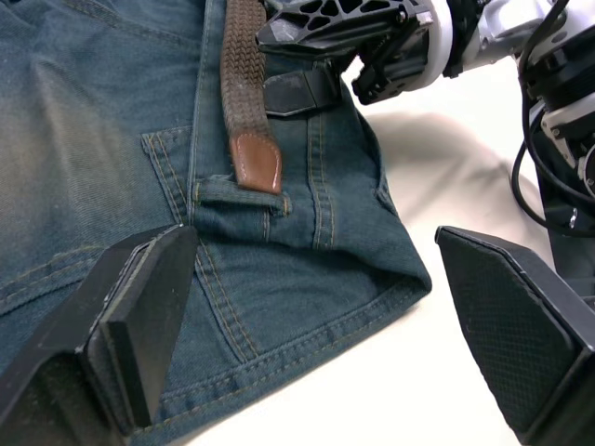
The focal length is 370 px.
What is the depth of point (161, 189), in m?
0.21
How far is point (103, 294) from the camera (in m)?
0.06
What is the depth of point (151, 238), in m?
0.08
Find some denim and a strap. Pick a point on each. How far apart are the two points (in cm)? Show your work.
Denim: at (114, 152), depth ≈ 21.6 cm
Strap: at (253, 146), depth ≈ 21.8 cm
Offset in the image plane ≈ 8.2 cm
Depth offset = 21.8 − 21.6 = 0.2 cm
Distance = √(offset in the image plane² + depth offset²) = √(8.2² + 0.2²) = 8.2 cm
